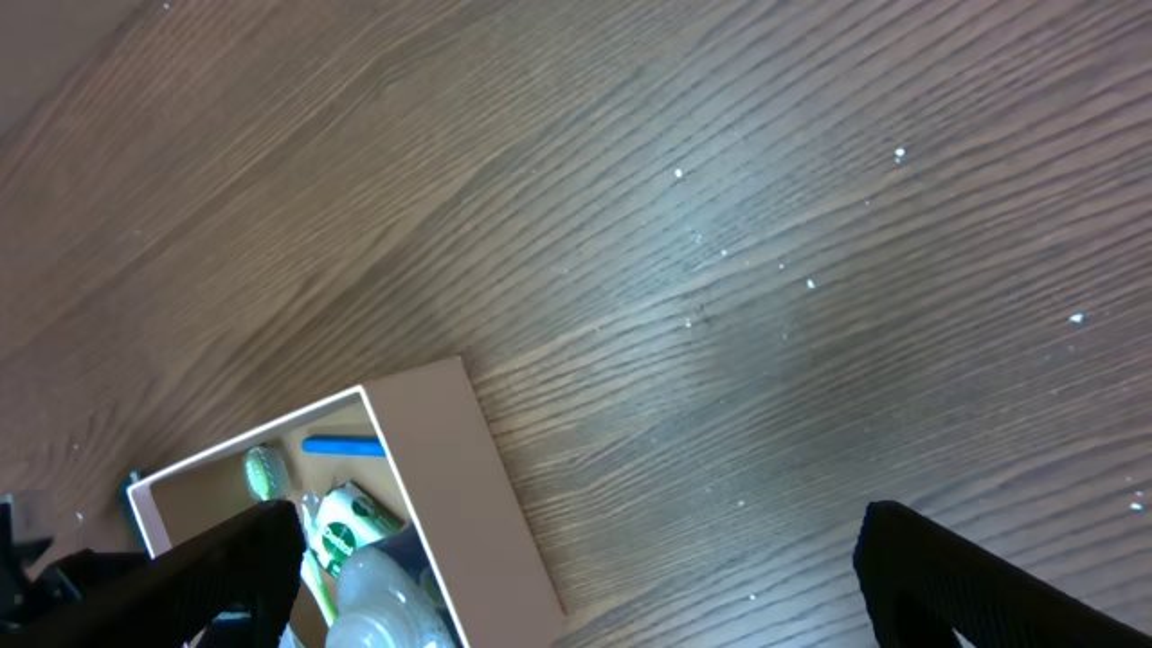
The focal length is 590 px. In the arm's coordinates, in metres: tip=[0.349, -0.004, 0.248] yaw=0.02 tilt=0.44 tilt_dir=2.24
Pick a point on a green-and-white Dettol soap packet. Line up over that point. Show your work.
Green-and-white Dettol soap packet: pixel (353, 521)
Going straight down, the gripper lands at: (694, 344)
Error right in the picture: about -0.220 m
Error up in the picture: about -0.125 m
Picture right, in the arm's axes = (cos(yaw), sin(yaw)) = (cos(0.02), sin(0.02)) = (1.000, 0.020)
Picture up, in the arm's axes = (-sin(yaw), cos(yaw)) = (-0.020, 1.000)
Move = error right * picture right + error up * picture up = -0.220 * (1.000, 0.020) + (-0.125) * (-0.020, 1.000) = (-0.217, -0.129) m
Goal = tip + move = (0.349, -0.004) + (-0.217, -0.129) = (0.132, -0.133) m
Distance to move = sqrt((-0.217)^2 + (-0.129)^2) = 0.252 m
Lined up to begin with (within 0.02 m)? 0.252 >= 0.02, so no
